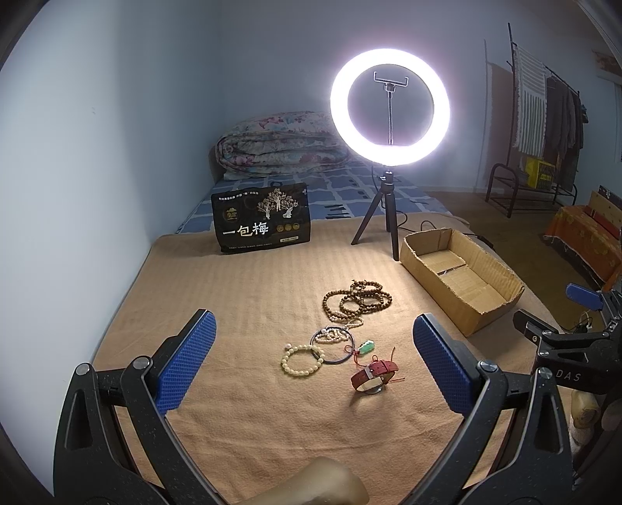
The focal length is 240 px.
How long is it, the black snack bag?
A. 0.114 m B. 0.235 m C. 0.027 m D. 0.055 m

B

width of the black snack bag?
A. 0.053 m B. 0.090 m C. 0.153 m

C

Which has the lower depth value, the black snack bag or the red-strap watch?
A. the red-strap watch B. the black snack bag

A

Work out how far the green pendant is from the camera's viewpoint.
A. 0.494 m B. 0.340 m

B

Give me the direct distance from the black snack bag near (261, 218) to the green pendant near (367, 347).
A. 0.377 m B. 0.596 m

A

